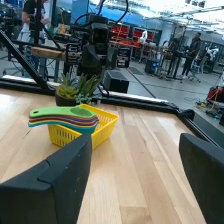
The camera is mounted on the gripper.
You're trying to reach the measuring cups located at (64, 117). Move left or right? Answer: Left.
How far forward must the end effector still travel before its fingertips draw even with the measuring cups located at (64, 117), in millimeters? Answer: Around 278 millimeters.
